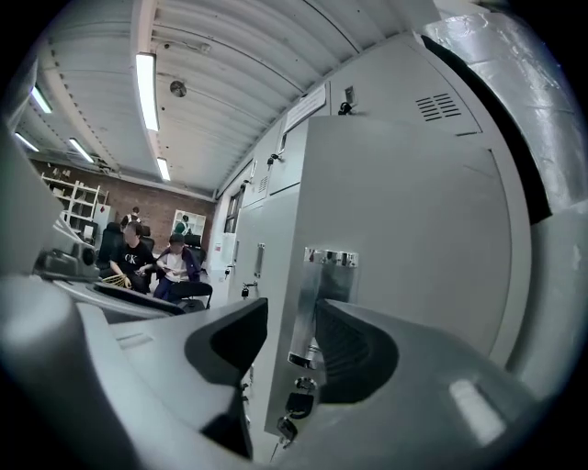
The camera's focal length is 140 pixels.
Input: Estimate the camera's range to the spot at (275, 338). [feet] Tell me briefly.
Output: Depth: 1.0 feet.
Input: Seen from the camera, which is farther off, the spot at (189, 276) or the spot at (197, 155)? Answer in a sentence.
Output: My answer is the spot at (197, 155).
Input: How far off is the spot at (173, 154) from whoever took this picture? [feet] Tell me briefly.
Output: Maybe 7.5 feet.
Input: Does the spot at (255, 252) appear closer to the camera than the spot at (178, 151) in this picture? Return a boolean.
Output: True
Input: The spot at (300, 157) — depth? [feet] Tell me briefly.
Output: Approximately 1.2 feet.
